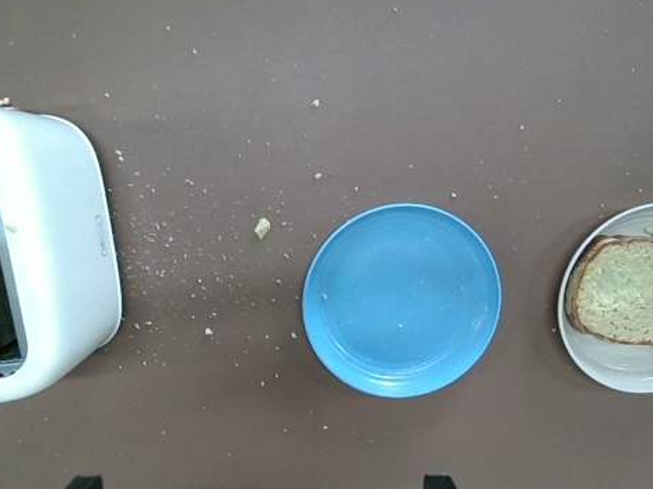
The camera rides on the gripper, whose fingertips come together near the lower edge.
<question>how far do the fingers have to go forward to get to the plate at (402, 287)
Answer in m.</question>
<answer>roughly 0.390 m</answer>
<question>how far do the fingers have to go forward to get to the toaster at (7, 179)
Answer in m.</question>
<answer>roughly 0.219 m</answer>
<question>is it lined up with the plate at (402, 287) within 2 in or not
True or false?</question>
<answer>false</answer>
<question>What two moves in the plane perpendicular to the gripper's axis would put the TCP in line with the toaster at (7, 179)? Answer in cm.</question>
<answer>19.2 cm left; 11.5 cm up</answer>
